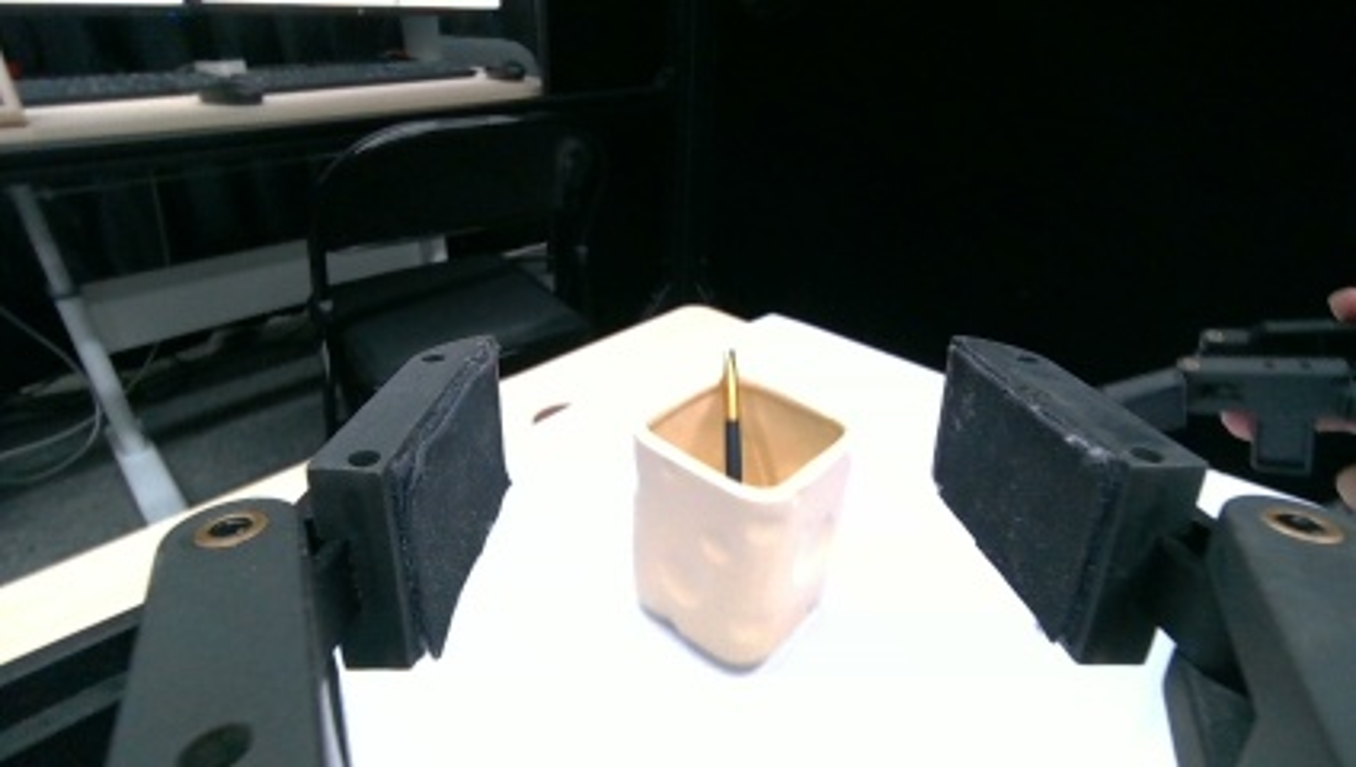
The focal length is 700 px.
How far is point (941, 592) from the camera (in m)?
0.373
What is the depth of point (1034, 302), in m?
1.135
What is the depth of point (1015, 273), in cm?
114.1
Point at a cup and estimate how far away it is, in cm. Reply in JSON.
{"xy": [737, 522], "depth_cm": 27.7}
